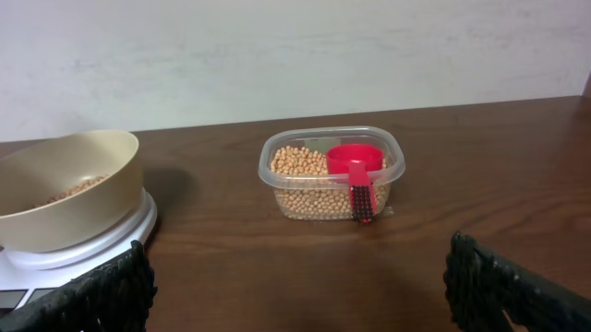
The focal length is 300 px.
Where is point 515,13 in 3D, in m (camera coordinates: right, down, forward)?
(0.388, -0.263, 0.516)

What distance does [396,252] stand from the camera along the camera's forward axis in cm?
30.2

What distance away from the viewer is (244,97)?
59.4 centimetres

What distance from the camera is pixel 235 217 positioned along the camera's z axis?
0.37m

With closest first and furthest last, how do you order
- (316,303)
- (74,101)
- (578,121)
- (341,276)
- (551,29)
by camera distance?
1. (316,303)
2. (341,276)
3. (578,121)
4. (551,29)
5. (74,101)

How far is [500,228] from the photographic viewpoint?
1.031 feet

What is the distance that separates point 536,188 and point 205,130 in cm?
54.5

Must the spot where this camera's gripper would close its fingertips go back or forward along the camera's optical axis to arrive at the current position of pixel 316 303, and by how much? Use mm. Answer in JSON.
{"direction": "forward", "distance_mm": 168}

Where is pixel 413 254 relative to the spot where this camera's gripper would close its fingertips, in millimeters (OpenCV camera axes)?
(120, 55, 203)

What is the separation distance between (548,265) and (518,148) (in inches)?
9.18

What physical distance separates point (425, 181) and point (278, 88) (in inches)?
12.81

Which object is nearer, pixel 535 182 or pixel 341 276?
pixel 341 276

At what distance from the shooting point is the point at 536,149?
43.4 cm

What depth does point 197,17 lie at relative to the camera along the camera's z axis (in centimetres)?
51.6

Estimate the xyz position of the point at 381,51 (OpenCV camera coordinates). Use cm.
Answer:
(16.4, -20.8, 54.8)

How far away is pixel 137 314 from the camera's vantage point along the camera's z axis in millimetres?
89

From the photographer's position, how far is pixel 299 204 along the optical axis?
33.2 cm

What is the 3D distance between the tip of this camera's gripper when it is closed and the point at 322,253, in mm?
226

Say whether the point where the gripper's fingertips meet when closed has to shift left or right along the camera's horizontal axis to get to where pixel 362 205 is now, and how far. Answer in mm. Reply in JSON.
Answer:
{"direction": "right", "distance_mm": 58}

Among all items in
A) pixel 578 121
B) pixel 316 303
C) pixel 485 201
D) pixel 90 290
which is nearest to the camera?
pixel 90 290

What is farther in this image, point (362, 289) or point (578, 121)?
point (578, 121)

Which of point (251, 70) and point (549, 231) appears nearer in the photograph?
point (549, 231)

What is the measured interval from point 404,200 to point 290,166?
0.15 meters

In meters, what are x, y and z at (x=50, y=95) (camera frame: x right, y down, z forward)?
(-0.480, -0.137, 0.588)

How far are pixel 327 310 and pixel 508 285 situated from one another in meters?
0.22

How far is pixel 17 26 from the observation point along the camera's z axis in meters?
0.52

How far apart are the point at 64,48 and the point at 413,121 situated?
0.66 metres
